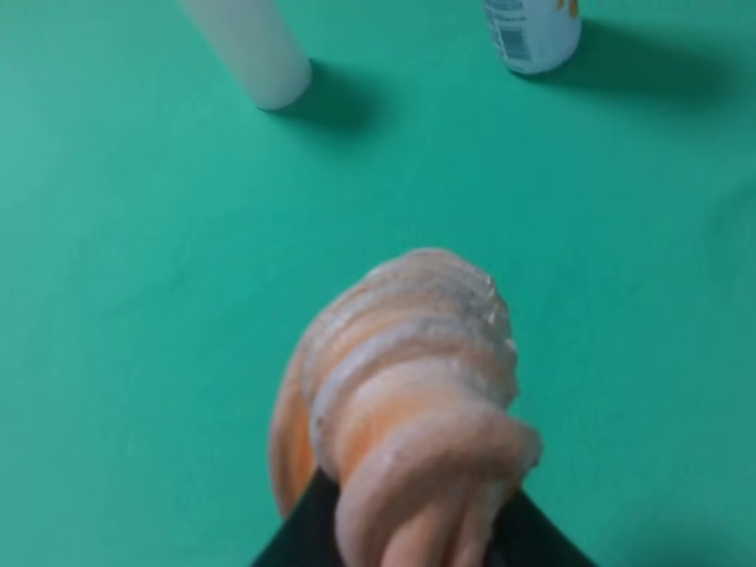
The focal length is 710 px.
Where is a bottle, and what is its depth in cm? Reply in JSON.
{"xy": [530, 31], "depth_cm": 41.4}
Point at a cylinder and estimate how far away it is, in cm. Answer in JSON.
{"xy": [249, 49], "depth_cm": 46.9}
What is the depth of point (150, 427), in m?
0.413
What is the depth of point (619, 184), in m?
0.381
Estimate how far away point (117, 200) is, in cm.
53.0
